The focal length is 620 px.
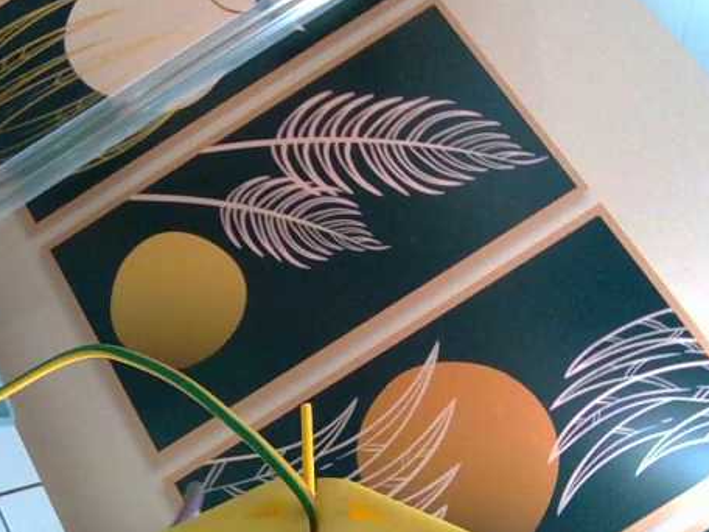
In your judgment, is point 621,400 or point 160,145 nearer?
point 621,400

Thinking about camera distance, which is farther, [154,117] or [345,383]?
[154,117]

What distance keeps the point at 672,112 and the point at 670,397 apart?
0.342 meters

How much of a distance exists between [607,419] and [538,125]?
14.23 inches

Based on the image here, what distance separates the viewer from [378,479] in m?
0.716

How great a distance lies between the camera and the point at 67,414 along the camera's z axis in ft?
2.404

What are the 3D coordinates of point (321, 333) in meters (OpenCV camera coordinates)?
(-0.042, 0.083, 0.754)

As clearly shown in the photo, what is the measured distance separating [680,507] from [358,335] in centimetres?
40.1

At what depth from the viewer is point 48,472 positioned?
69.0cm

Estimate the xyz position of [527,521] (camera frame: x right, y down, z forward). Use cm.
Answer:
(19.4, 28.9, 70.2)

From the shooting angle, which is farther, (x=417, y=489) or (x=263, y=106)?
(x=263, y=106)

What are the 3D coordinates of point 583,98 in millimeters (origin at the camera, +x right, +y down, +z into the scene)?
(282, -207, 798)

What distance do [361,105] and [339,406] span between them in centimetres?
38.6

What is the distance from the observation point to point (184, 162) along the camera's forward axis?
0.806 m

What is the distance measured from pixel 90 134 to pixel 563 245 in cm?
61.6

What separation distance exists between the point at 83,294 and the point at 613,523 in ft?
2.272

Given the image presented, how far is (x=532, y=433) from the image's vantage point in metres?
0.720

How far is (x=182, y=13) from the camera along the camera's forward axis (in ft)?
2.432

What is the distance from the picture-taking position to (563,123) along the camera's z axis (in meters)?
0.792

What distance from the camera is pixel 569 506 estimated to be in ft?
2.309

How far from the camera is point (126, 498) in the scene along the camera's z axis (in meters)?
0.713
